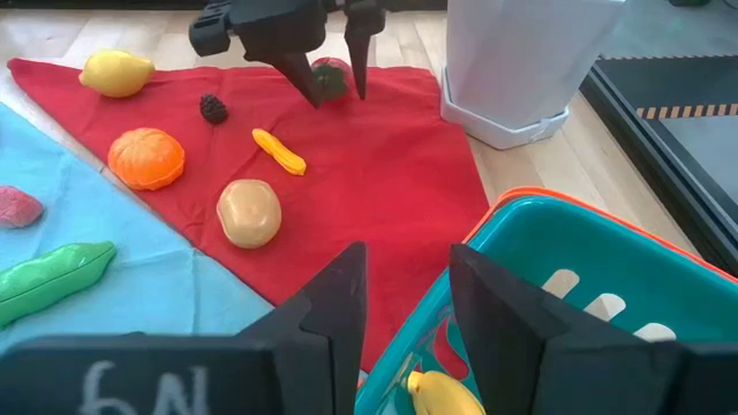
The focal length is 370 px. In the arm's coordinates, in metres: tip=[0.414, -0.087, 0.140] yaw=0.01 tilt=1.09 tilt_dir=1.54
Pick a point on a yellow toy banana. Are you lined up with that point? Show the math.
Yellow toy banana: pixel (442, 397)
Spot straight below the gripper: (387, 332)
Gap right in the image ≈ 0.037 m
Gap up in the image ≈ -0.004 m
Image right, in the arm's axes = (cos(yaw), sin(yaw)) = (cos(0.01), sin(0.01)) = (1.000, 0.010)
Image up, in the arm's axes = (-sin(yaw), cos(yaw)) = (-0.010, 1.000)
Move = gap right × image right + gap up × image up = 0.037 × (1.000, 0.010) + (-0.004) × (-0.010, 1.000) = (0.037, -0.004) m
New position = tip + move = (0.414, -0.087) + (0.037, -0.004) = (0.451, -0.091) m
Distance to move = √(0.037² + (-0.004)²) = 0.037 m
Lined up (within 0.02 m)? 0.037 ≥ 0.02, so no
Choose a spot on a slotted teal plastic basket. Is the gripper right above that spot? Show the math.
Slotted teal plastic basket: pixel (544, 236)
Spot straight below the gripper: (387, 332)
Gap right in the image ≈ 0.095 m
Gap up in the image ≈ 0.067 m
Image right, in the arm's axes = (cos(yaw), sin(yaw)) = (cos(0.01), sin(0.01)) = (1.000, 0.010)
Image up, in the arm's axes = (-sin(yaw), cos(yaw)) = (-0.010, 1.000)
Move = gap right × image right + gap up × image up = 0.095 × (1.000, 0.010) + 0.067 × (-0.010, 1.000) = (0.094, 0.068) m
New position = tip + move = (0.414, -0.087) + (0.094, 0.068) = (0.508, -0.019) m
Distance to move = √(0.094² + 0.068²) = 0.116 m
Lined up (within 0.02 m)? 0.116 ≥ 0.02, so no
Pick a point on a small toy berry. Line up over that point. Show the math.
Small toy berry: pixel (213, 111)
Spot straight below the gripper: (387, 332)
Gap right in the image ≈ -0.144 m
Gap up in the image ≈ 0.232 m
Image right, in the arm's axes = (cos(yaw), sin(yaw)) = (cos(0.01), sin(0.01)) = (1.000, 0.010)
Image up, in the arm's axes = (-sin(yaw), cos(yaw)) = (-0.010, 1.000)
Move = gap right × image right + gap up × image up = -0.144 × (1.000, 0.010) + 0.232 × (-0.010, 1.000) = (-0.146, 0.231) m
New position = tip + move = (0.414, -0.087) + (-0.146, 0.231) = (0.268, 0.144) m
Distance to move = √((-0.146)² + 0.231²) = 0.273 m
Lined up to begin with (within 0.02 m)? 0.273 ≥ 0.02, so no
